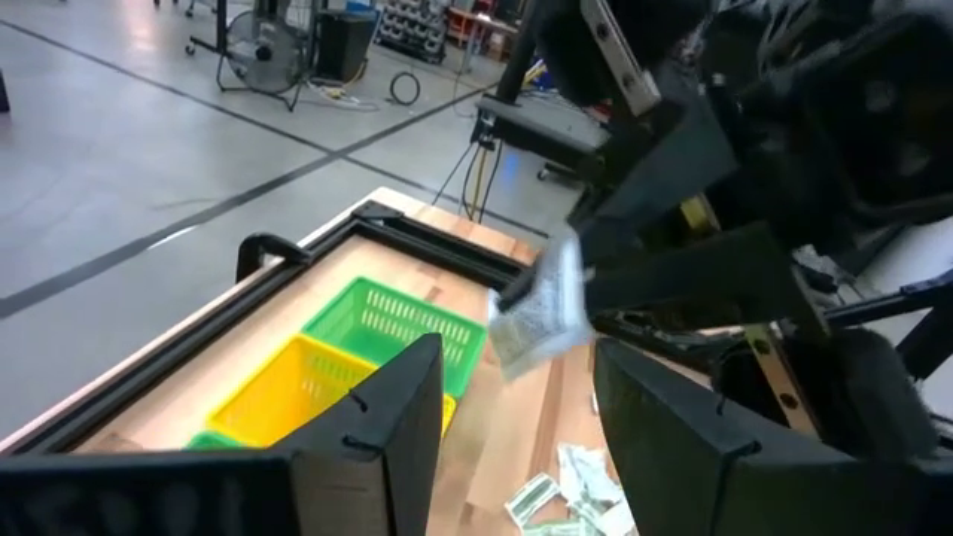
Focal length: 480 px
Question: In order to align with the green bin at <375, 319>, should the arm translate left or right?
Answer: The lateral correction needed for the green bin at <375, 319> is to the left.

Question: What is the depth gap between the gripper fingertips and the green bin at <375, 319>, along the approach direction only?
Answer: Depth-wise, along the approach, the green bin at <375, 319> lies in front of the fingers by 377 mm.

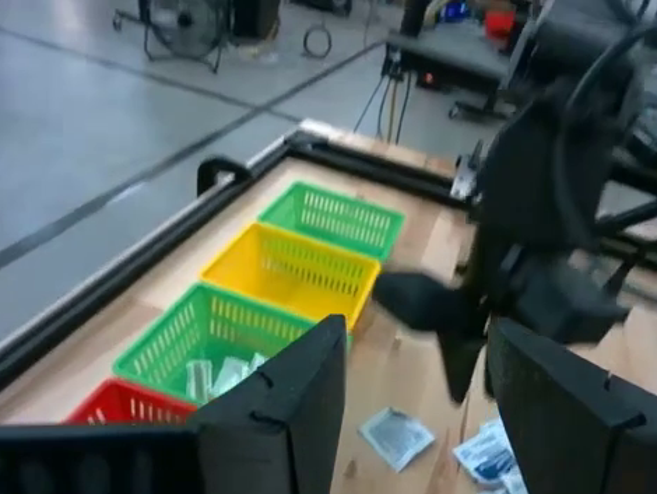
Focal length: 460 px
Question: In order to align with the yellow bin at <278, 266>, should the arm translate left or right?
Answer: The lateral correction needed for the yellow bin is to the left.

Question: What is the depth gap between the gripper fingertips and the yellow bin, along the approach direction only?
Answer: Depth-wise, along the approach, the yellow bin lies in front of the fingers by 392 mm.

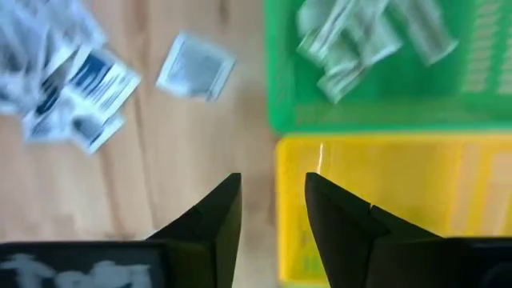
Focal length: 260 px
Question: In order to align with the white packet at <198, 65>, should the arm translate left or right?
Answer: The lateral correction needed for the white packet at <198, 65> is to the left.

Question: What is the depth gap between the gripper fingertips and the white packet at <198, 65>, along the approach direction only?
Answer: Depth-wise, along the approach, the white packet at <198, 65> lies in front of the fingers by 122 mm.

